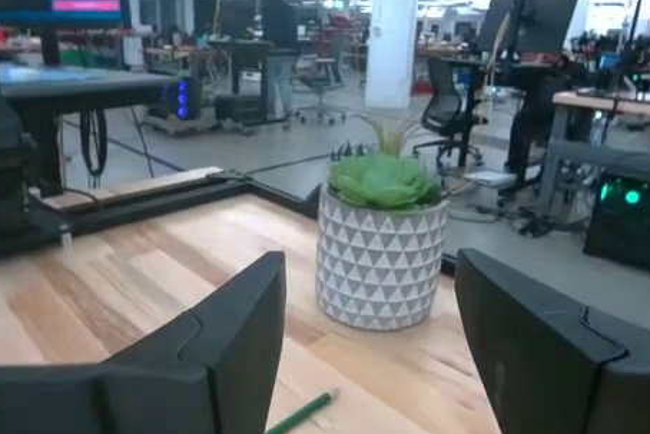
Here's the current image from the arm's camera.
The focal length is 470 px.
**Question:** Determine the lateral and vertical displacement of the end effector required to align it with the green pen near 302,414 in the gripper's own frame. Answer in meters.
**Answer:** 0.031m left / 0.234m down

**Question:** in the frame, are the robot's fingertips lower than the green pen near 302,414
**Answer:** no

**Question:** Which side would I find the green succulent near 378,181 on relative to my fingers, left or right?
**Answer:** right

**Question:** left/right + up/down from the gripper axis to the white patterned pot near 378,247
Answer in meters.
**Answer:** 0.035m right / 0.150m down

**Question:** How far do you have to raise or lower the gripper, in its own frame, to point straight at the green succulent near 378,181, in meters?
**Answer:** 0.095m down

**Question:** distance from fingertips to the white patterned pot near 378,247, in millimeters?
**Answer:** roughly 327mm

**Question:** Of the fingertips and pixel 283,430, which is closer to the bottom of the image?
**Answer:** pixel 283,430

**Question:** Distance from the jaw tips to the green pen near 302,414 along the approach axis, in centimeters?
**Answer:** roughly 17.4cm

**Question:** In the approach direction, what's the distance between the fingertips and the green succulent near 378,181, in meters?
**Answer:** roughly 0.314m

